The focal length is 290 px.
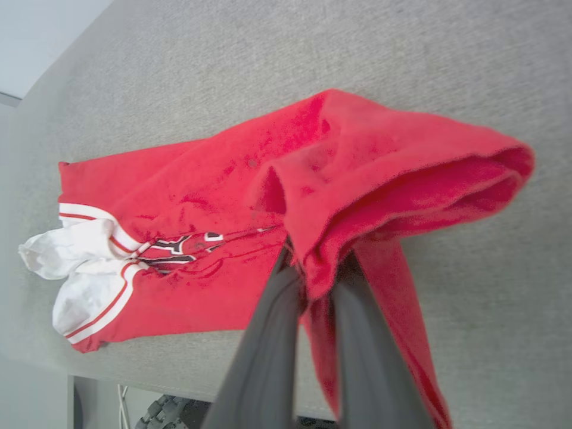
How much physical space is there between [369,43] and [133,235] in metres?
0.23

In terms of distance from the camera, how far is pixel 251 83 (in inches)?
8.39

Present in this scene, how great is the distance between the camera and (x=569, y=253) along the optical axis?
116 millimetres

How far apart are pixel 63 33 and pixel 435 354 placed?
0.95 meters

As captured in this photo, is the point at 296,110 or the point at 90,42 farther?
the point at 90,42

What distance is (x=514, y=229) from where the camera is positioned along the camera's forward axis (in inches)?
5.00

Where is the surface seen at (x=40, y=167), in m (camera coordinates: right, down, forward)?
(-0.343, -0.066, 0.425)

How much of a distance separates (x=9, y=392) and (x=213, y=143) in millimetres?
1106

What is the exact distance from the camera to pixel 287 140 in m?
0.18

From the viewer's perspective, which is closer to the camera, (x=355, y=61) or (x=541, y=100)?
(x=541, y=100)

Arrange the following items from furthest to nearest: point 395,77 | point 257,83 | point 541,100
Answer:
point 257,83
point 395,77
point 541,100

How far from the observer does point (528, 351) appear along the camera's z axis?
4.87 inches

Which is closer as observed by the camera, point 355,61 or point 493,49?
point 493,49

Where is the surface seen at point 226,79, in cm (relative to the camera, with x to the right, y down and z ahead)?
(-4.6, -10.5, 22.8)

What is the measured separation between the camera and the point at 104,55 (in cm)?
36.6

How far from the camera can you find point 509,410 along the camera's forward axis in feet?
0.41

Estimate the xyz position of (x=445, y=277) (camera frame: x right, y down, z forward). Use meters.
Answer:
(0.082, 0.033, 0.143)

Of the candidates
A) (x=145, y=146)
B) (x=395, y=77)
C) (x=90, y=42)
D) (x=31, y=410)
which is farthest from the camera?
(x=31, y=410)

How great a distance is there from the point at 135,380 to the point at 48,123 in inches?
15.12

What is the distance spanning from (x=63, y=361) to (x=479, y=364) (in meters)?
0.43

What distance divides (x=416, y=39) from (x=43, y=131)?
0.52 m

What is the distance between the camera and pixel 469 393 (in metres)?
0.14

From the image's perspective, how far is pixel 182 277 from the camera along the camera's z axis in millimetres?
231
